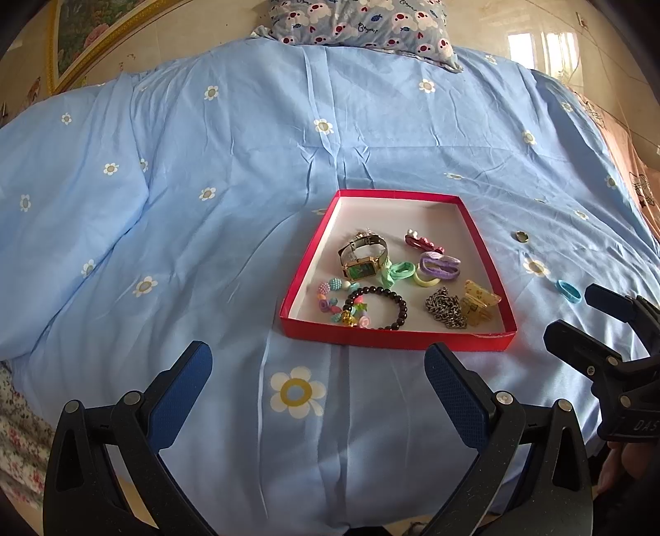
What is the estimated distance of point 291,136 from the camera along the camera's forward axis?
54.8cm

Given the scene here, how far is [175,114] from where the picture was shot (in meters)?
0.544

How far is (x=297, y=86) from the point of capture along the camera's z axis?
50.9 centimetres

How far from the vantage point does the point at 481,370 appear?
0.165 m

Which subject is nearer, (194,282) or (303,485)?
(303,485)

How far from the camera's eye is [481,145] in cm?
49.7

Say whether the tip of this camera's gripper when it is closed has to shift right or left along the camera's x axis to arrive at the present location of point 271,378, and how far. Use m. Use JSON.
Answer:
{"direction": "left", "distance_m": 0.039}

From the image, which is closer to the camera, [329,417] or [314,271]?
[329,417]

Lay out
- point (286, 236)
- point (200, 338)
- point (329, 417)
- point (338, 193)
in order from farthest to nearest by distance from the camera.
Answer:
point (338, 193)
point (286, 236)
point (200, 338)
point (329, 417)

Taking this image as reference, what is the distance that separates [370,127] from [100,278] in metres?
0.710

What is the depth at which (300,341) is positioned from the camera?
0.733 ft

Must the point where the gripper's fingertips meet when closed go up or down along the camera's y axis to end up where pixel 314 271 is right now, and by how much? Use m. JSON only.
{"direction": "up", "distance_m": 0.034}

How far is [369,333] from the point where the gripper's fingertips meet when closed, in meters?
0.078

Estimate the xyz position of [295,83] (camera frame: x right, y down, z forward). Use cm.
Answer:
(-5.5, -46.6, 50.6)

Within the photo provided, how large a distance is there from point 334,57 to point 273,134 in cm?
28.3

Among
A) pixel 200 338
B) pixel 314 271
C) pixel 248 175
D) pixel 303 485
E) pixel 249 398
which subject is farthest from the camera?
pixel 248 175

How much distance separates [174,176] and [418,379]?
737 millimetres

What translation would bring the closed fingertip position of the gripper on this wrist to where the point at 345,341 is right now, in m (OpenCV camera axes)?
(0.023, 0.025, 0.079)

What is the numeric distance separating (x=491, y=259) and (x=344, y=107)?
1.681 feet

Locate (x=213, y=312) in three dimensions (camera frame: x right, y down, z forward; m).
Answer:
(-0.118, 0.047, 0.267)

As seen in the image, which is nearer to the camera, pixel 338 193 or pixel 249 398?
pixel 249 398

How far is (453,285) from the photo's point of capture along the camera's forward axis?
250 mm

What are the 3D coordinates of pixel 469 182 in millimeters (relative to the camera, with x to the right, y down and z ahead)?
(318, -186, 442)

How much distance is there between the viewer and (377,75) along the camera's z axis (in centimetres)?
50.6

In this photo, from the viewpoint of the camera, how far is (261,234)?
14.97 inches

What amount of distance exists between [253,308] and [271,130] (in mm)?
479

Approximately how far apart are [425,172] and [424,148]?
9.5cm
